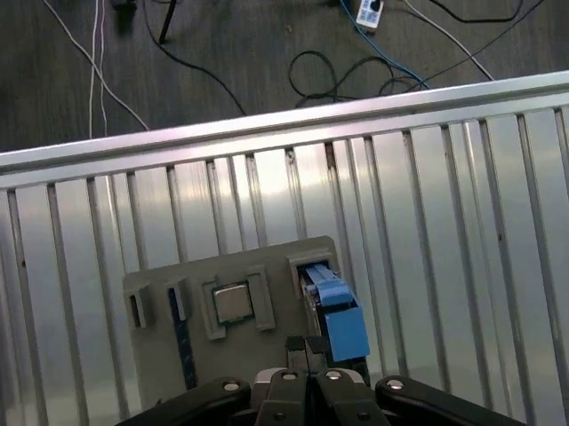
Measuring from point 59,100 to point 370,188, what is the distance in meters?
1.250

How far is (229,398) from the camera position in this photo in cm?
10.3

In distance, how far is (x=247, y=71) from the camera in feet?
3.932

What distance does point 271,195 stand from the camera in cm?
35.3

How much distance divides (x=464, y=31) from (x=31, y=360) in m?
1.487

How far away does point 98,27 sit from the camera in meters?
1.194

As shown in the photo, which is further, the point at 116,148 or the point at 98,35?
the point at 98,35

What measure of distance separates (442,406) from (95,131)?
133.2 cm

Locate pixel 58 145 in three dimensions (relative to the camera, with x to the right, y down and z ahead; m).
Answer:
(-0.223, -0.071, 0.348)

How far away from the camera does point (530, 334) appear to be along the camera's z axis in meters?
0.355

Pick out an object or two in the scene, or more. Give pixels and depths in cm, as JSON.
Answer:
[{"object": "chip", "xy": [232, 303], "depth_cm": 33.1}, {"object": "disk", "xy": [342, 323], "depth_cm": 19.1}, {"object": "holder", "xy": [160, 284], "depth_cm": 33.8}]

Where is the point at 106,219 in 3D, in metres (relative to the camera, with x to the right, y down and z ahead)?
(-0.175, 0.003, 0.350)

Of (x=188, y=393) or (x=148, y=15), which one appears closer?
(x=188, y=393)

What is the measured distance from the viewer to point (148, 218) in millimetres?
351

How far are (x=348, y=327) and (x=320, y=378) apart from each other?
0.081m

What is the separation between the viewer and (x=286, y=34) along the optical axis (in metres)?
1.202

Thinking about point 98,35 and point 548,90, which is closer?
point 548,90

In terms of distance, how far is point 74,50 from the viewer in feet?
3.917
